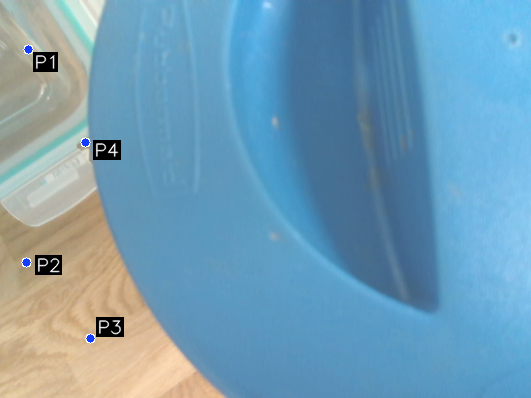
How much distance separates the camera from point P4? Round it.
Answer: Approximately 11 in.
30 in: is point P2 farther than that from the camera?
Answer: no
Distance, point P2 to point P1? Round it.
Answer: About 5 in apart.
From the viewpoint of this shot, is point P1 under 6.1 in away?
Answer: no
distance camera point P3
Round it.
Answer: That's 12 in.
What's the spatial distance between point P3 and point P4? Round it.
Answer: The distance is about 5 in.
